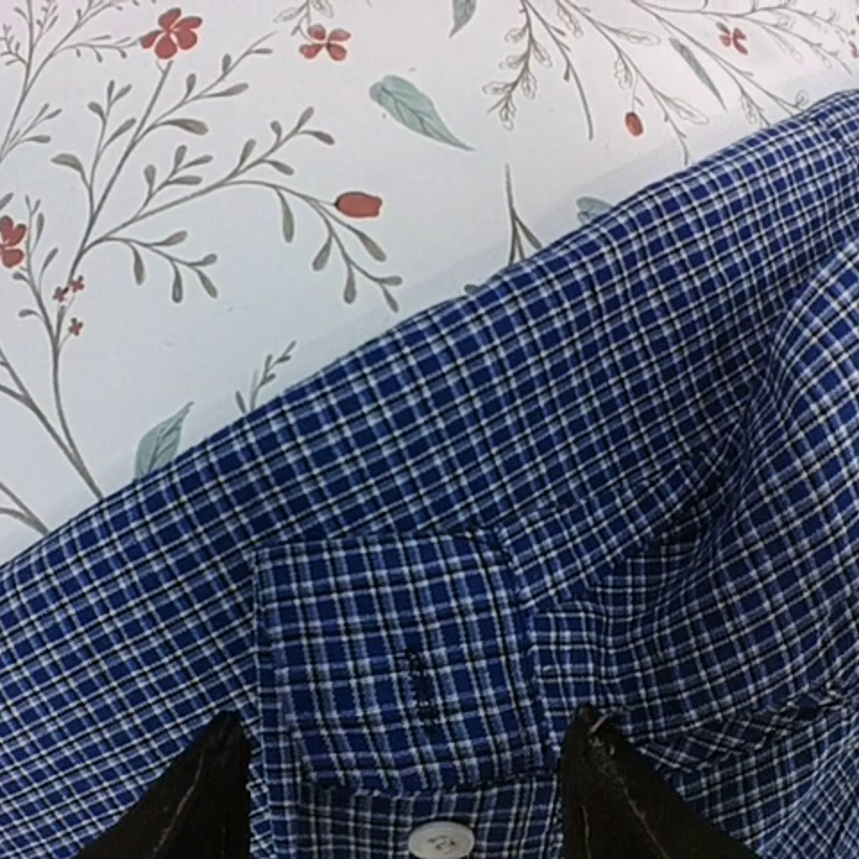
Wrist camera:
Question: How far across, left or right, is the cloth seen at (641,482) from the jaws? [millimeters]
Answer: Right by 57 mm

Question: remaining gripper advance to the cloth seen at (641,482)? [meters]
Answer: 0.06 m

